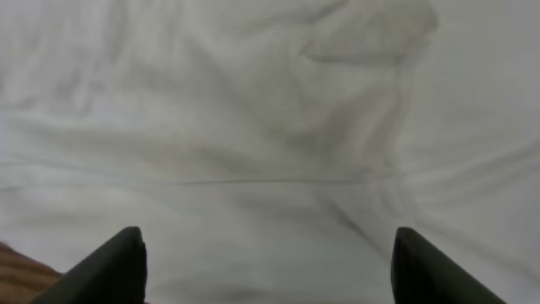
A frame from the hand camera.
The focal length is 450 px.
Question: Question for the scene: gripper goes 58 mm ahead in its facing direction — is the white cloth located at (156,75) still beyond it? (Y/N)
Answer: Y.

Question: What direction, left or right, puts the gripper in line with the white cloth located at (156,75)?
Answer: Left.

